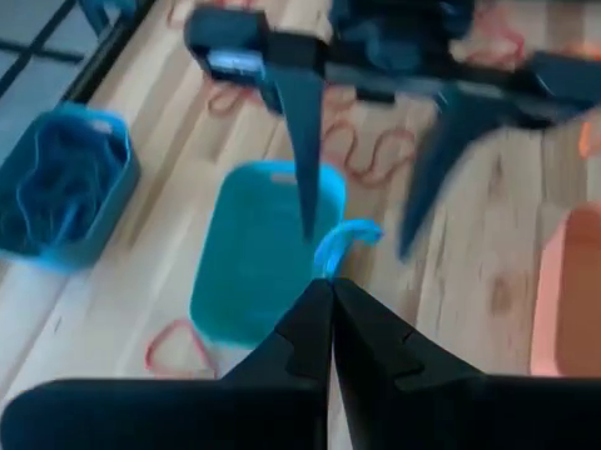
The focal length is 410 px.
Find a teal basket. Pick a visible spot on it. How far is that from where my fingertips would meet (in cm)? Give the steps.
Where the fingertips would meet: at (334, 299), depth ≈ 11.0 cm
Teal basket: at (50, 204), depth ≈ 38.3 cm
Forward = object depth - fingertip depth = 38.3 - 11.0 = 27.3 cm
Right of the fingertips ≈ -24.4 cm
Down from the fingertips ≈ -4.2 cm
Total distance = √(forward² + right² + down²) = √(27.3² + (-24.4)² + (-4.2)²) = 36.9 cm
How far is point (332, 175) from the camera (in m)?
0.33
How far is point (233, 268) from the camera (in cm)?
35.7
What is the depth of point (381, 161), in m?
0.41
